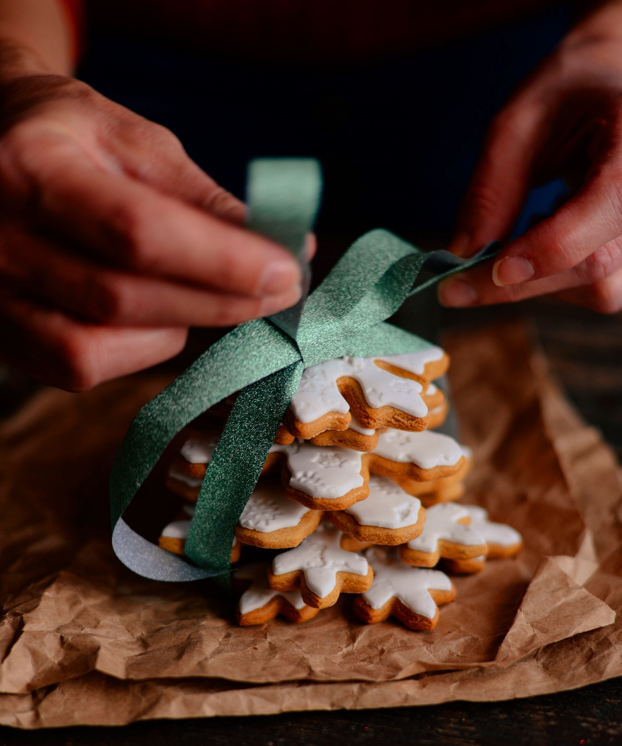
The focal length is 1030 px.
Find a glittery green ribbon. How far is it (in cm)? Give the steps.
Pixel: (268, 368)
Endpoints: (131, 568), (373, 231)
Apparent size = √((373 − 131)² + (568 − 231)²) = 415 px
Physical size ≈ 14.5 cm
Depth = focal length × physical size ÷ apparent size = 1030 × 14.5 ÷ 415 = 36.0 cm
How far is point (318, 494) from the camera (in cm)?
34.3
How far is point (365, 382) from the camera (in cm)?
36.5
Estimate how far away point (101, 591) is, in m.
0.38
